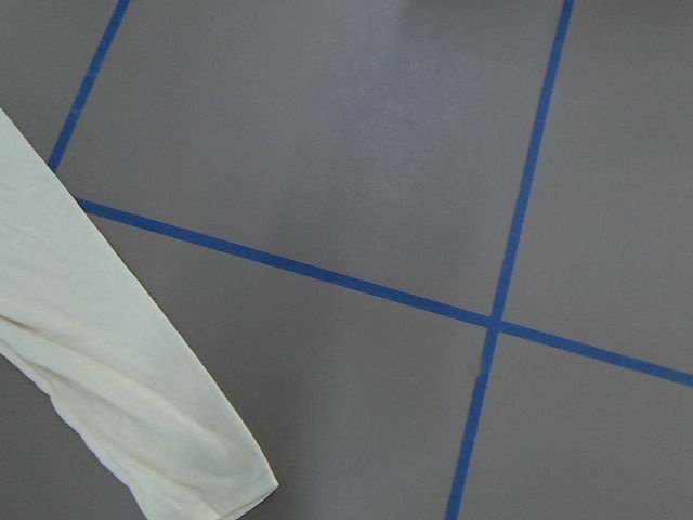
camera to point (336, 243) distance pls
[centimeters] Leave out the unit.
42.9

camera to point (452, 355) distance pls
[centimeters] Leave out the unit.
41.7

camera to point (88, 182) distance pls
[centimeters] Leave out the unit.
42.9

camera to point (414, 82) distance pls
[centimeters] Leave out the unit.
46.0

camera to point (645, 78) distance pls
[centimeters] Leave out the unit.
47.2

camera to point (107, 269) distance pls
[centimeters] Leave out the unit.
41.7

